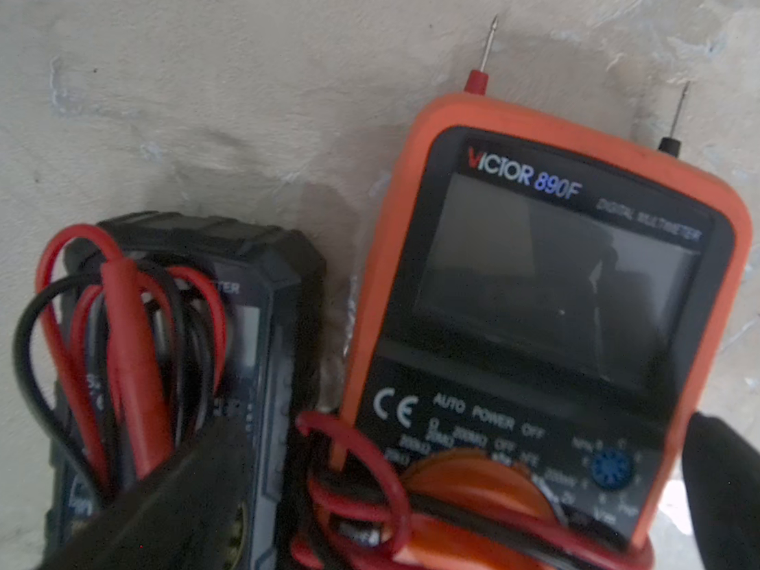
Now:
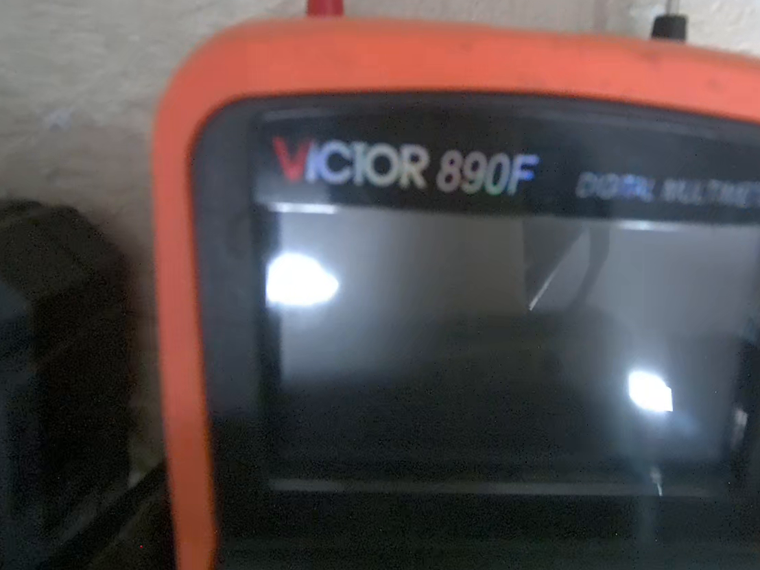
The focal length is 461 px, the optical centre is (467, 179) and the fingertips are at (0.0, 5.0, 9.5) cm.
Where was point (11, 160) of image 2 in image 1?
[260, 203]
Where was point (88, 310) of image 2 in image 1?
[310, 290]
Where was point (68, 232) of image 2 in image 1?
[303, 243]
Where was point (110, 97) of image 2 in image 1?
[319, 167]
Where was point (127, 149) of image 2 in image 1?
[327, 197]
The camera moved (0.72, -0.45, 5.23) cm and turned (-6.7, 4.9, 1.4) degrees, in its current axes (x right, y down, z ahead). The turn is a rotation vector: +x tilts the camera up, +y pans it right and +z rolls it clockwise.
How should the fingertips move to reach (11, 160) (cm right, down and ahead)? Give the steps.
Same point in image 1: (260, 203)
Lens distortion: small
Without the rotation = (260, 203) rotated by (6.7, -4.9, -1.4) degrees = (211, 155)
Shift in x = 211 − 11 = 200 px
Pixels from centre = 211 − 467 = -256 px
Depth = (focal length × move right − pixels from centre × move ahead) / shift = (461 × 0.72 − (-256) × 5.23) / 200 = (331.92 − (-1338.88)) / 200 = 1670.8 / 200 = 8.4 cm
Right of the camera = (x − centre x) × depth / focal length = (11 − 467) × 8.4 / 461 = -8.3 cm
Down from the camera = (y − centre y) × depth / focal length = (160 − 179) × 8.4 / 461 = -0.3 cm
Offset = (right, down, depth) − fingertips = (-8.3, -0.3, 8.4) − (0.0, 5.0, 9.5) = (-8.3, -5.3, -1.1) cm
Is that point where the fingertips would close? no
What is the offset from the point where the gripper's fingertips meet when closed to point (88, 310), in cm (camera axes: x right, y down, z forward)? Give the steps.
Same point in image 1: (310, 290)
Lens distortion: small
Without the rotation = (310, 290) rotated by (6.7, -4.9, -1.4) degrees = (271, 241)
Shift in x = 271 − 88 = 183 px
Pixels from centre = 271 − 467 = -196 px
Depth = (focal length × move right − pixels from centre × move ahead) / shift = (461 × 0.72 − (-196) × 5.23) / 183 = (331.92 − (-1025.08)) / 183 = 1357 / 183 = 7.4 cm
Right of the camera = (x − centre x) × depth / focal length = (88 − 467) × 7.4 / 461 = -6.1 cm
Down from the camera = (y − centre y) × depth / focal length = (310 − 179) × 7.4 / 461 = 2.1 cm
Offset = (right, down, depth) − fingertips = (-6.1, 2.1, 7.4) − (0.0, 5.0, 9.5) = (-6.1, -2.9, -2.1) cm
Is that point where the fingertips would close? no
